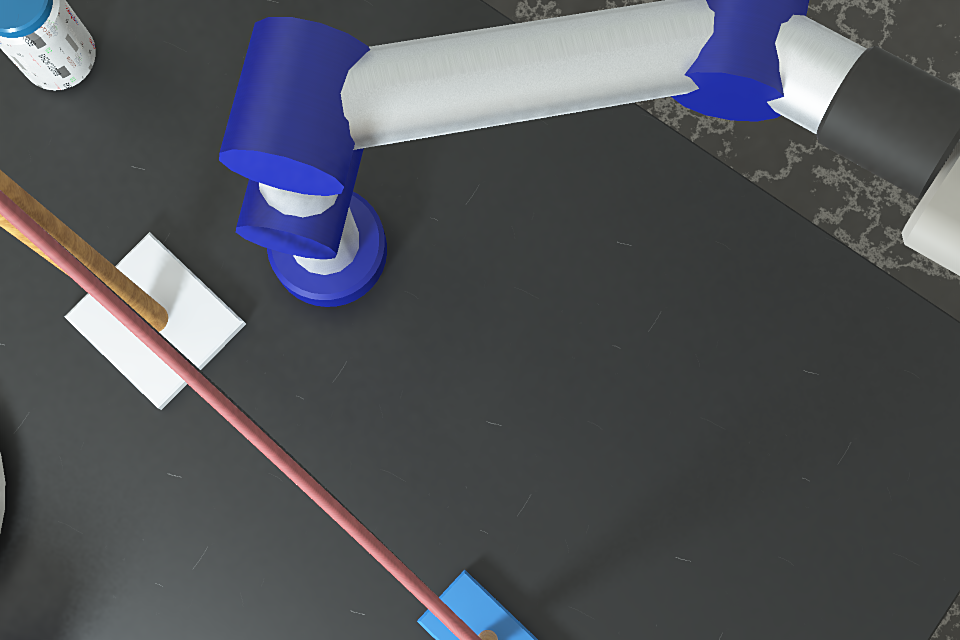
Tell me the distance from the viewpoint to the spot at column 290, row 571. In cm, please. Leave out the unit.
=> 107.9
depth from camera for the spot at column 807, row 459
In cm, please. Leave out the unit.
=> 109.2
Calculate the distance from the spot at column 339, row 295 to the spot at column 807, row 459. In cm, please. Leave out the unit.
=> 39.6
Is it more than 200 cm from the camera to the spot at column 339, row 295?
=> nope
